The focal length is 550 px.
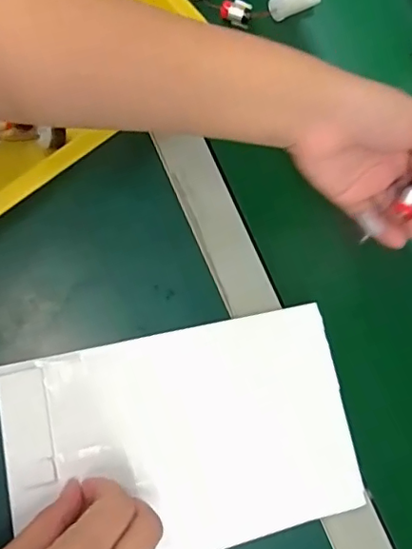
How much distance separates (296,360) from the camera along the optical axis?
0.418 m

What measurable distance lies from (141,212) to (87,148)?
65 mm

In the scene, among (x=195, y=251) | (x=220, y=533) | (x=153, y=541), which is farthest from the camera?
(x=195, y=251)

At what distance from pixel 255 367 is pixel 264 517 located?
0.103m

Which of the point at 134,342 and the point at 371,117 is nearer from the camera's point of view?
the point at 371,117

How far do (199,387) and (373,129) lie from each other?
22.2 centimetres

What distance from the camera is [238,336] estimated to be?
418mm

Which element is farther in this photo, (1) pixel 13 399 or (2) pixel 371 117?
(1) pixel 13 399

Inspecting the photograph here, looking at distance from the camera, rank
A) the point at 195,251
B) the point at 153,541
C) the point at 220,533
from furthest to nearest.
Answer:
the point at 195,251, the point at 220,533, the point at 153,541

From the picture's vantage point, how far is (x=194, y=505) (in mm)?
398

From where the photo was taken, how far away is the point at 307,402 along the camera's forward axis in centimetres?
41.6

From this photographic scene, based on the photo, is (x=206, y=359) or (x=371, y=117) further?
(x=206, y=359)

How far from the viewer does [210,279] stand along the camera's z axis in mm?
431

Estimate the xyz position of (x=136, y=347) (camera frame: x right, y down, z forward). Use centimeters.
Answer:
(-5.0, 5.3, 40.9)

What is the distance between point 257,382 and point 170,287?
0.323ft

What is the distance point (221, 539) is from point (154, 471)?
0.065m

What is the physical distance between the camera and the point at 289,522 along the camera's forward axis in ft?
1.301

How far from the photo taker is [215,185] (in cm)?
44.7

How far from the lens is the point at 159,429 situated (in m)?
0.404

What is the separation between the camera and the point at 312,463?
407mm

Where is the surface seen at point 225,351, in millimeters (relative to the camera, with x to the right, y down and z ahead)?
(16, 57, 415)

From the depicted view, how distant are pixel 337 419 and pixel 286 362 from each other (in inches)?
2.28

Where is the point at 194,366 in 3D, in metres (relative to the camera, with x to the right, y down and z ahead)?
(-0.008, 0.068, 0.412)
